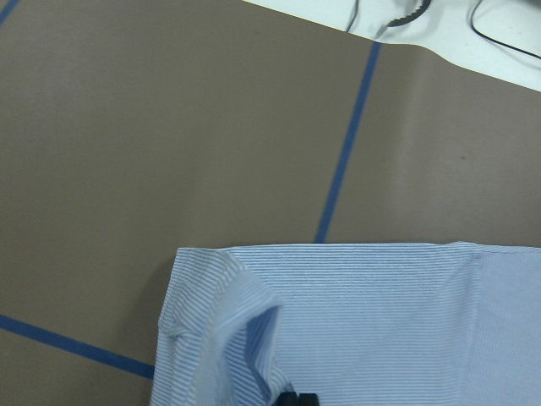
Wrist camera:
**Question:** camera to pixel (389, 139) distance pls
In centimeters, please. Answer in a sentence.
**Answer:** The z-distance from the camera to pixel (389, 139) is 41.4 cm.

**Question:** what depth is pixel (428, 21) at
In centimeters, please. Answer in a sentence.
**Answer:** Pixel (428, 21) is at a depth of 57.0 cm.

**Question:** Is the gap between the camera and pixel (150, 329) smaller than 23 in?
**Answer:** yes

